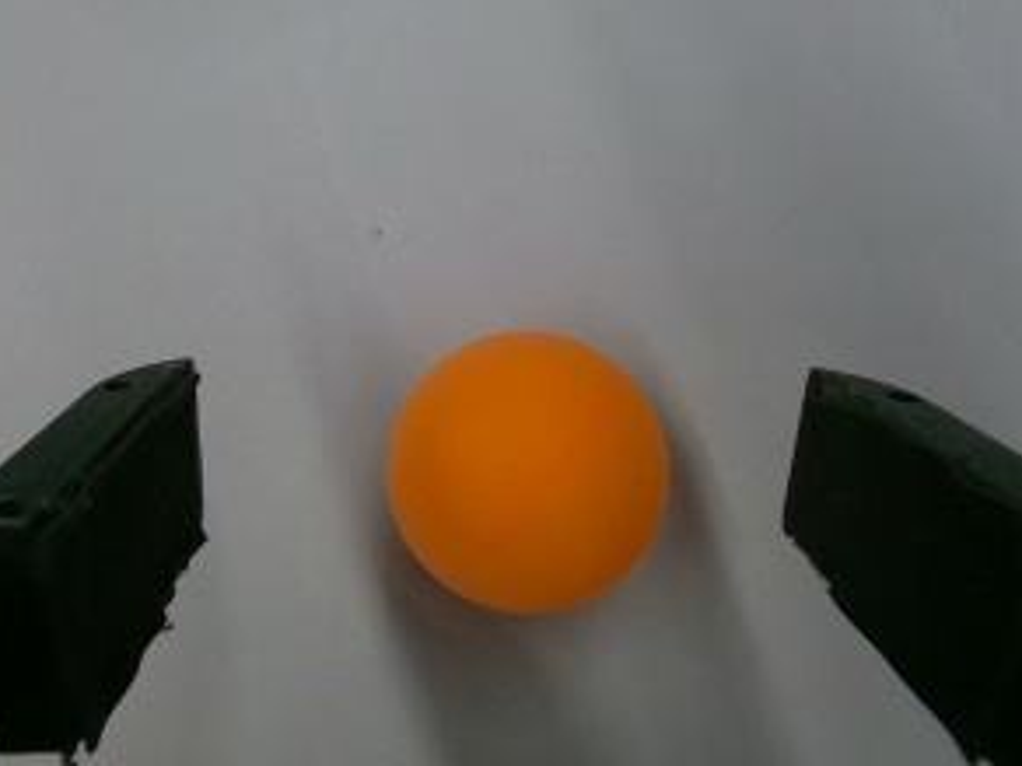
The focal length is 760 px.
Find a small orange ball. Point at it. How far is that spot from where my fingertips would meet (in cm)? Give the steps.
Where the fingertips would meet: pixel (479, 390), depth ~ 11.2 cm
Small orange ball: pixel (526, 466), depth ~ 9.6 cm
Forward = object depth - fingertip depth = 9.6 - 11.2 = -1.6 cm
Right of the fingertips ~ 0.5 cm
Down from the fingertips ~ 0.9 cm
Distance = sqrt(forward**2 + right**2 + down**2) = sqrt((-1.6)**2 + 0.5**2 + 0.9**2) = 1.9 cm
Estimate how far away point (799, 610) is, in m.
0.12
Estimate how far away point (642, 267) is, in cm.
13.8
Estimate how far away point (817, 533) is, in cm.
8.9
